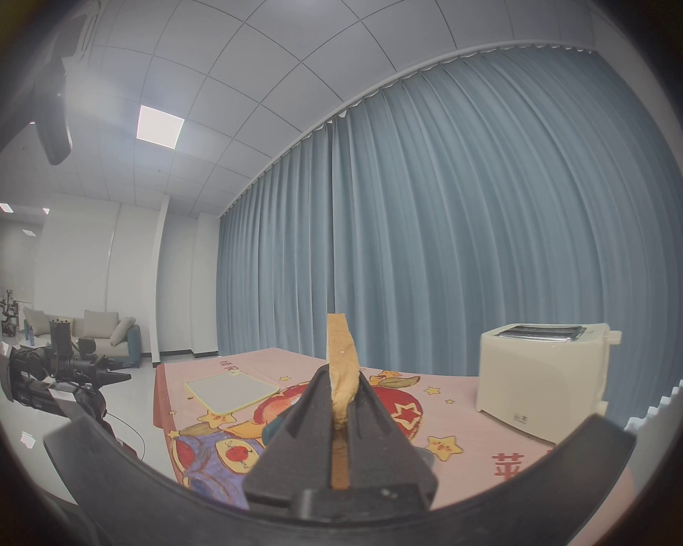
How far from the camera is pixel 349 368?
0.257 ft

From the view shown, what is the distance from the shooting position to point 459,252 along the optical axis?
86.8 cm

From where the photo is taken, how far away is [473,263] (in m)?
0.827

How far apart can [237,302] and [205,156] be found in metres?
2.097

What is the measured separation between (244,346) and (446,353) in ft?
7.893

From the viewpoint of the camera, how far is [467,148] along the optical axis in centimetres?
83.7

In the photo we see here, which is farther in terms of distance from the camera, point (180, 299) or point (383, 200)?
point (180, 299)

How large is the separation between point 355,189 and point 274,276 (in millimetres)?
1184

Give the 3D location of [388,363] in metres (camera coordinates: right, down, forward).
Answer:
(0.304, 0.577, 1.076)

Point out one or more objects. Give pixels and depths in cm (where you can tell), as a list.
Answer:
- toaster (545, 376)
- bread (342, 362): 8.1 cm

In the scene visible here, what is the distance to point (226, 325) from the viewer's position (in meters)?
2.709

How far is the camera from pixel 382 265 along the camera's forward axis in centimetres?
116.7

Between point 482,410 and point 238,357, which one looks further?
point 238,357

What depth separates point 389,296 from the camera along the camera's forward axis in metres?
1.093

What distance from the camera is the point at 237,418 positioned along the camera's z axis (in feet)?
0.955

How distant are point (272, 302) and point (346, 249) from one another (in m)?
1.047

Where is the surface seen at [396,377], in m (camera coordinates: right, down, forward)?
(0.167, 0.315, 0.497)

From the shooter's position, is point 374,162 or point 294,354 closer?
point 294,354
